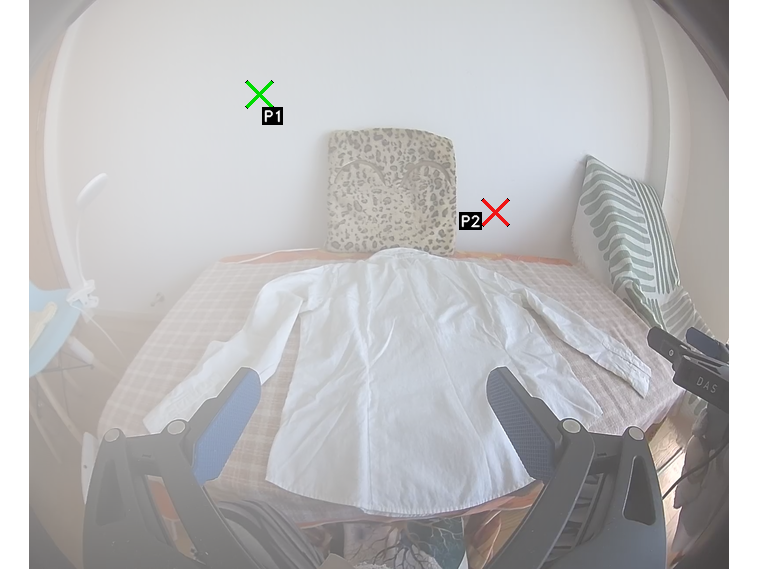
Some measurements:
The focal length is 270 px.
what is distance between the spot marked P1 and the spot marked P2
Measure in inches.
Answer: 32.1
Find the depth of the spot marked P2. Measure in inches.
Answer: 30.2
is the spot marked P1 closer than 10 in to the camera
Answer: No
